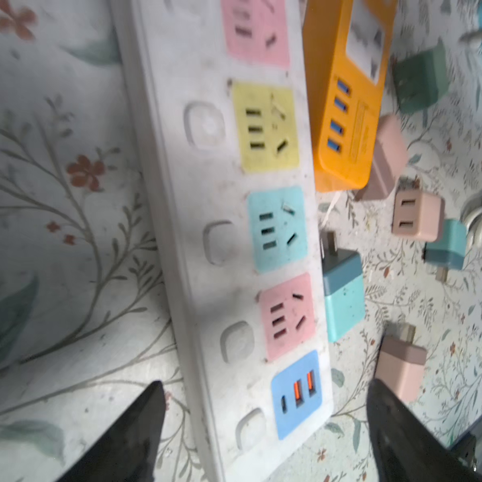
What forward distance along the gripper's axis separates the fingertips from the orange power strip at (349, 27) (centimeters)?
12.1 centimeters
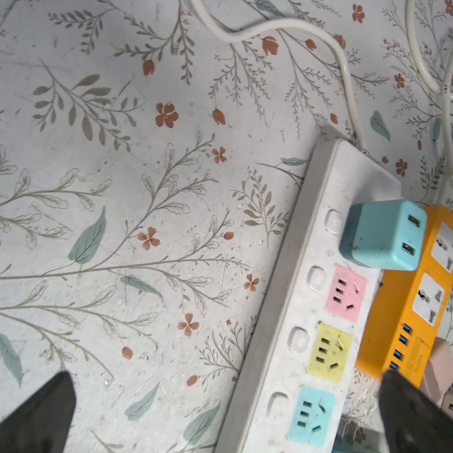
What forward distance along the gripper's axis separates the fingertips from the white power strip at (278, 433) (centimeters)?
5.9 centimeters
